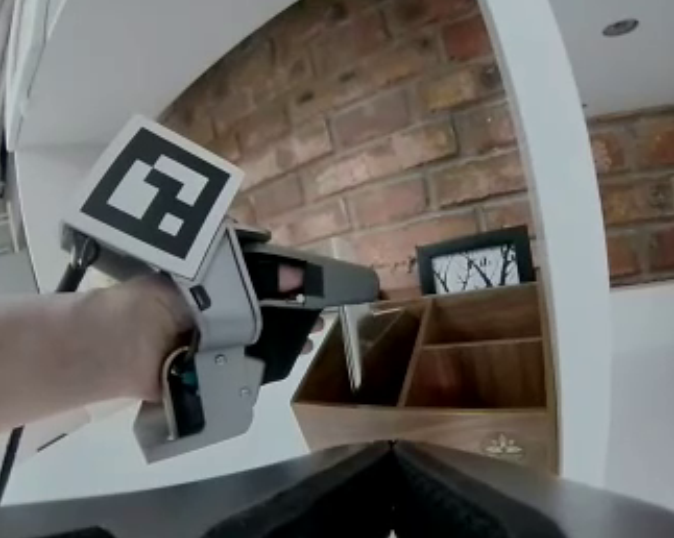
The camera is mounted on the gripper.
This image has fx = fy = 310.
Relative to the camera, is the surface at x=460, y=178 nearer than the wooden container near x=453, y=368?
Answer: No.
From where this photo was taken, how far away is the surface at x=291, y=182, in cm? A rough figure will do.
Answer: From the lens, the surface at x=291, y=182 is about 50 cm away.
Which is closer: the surface at x=117, y=176, the surface at x=372, y=178?
Answer: Of the surface at x=372, y=178 and the surface at x=117, y=176, the one nearer the lens is the surface at x=117, y=176.
does the camera sit more than 140 cm from the surface at x=205, y=130
Answer: No.
How far away from the viewer does the surface at x=322, y=409 sit, in cm? A rough figure will do.
Answer: The camera depth at the surface at x=322, y=409 is 23 cm.
Tell me the distance between the camera and the surface at x=412, y=426. I need it in cm. A rough figure will do.
Answer: The range from the camera to the surface at x=412, y=426 is 18 cm.
